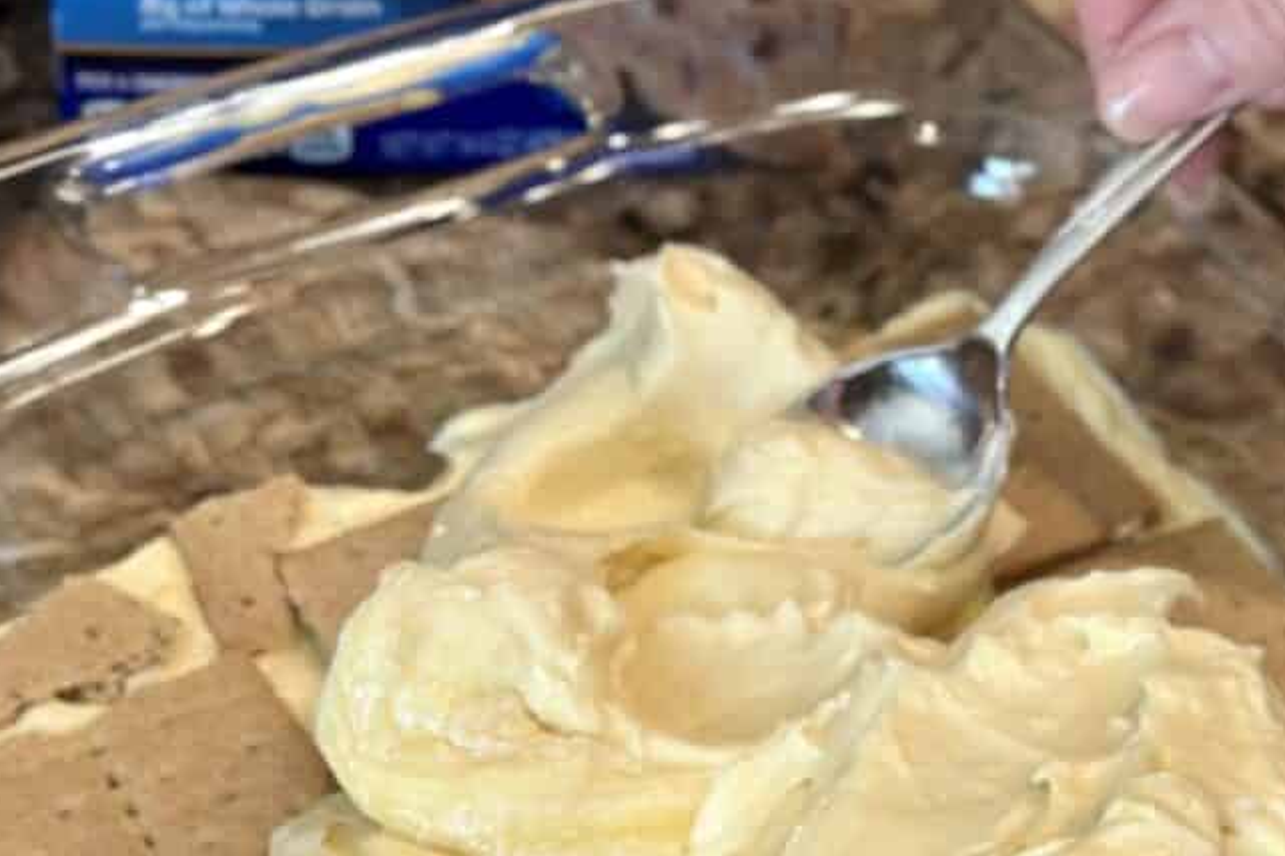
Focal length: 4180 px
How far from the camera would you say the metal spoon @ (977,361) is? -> 61.1 cm.
